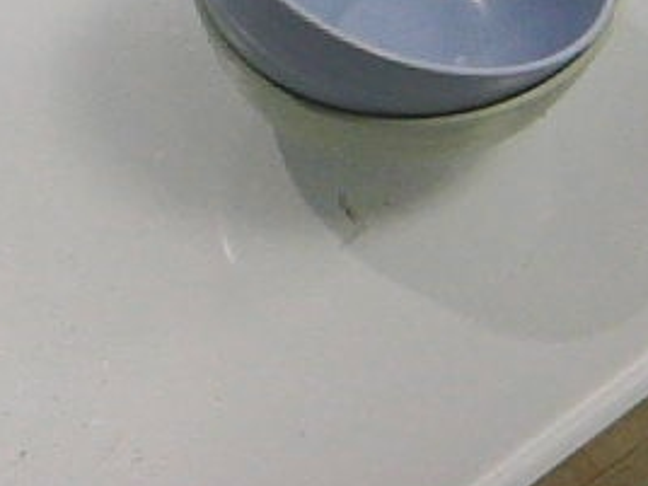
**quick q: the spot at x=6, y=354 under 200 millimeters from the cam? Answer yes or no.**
No

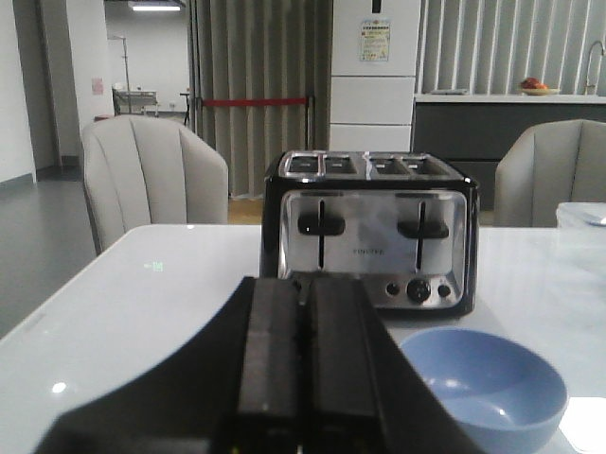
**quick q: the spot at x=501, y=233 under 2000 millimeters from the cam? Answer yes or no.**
Yes

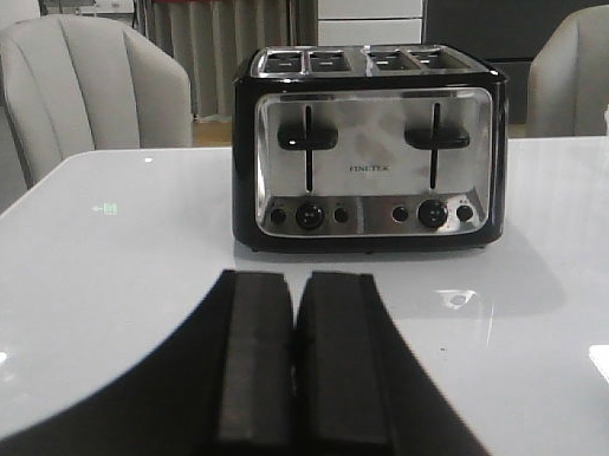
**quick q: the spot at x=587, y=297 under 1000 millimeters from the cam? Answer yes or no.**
Yes

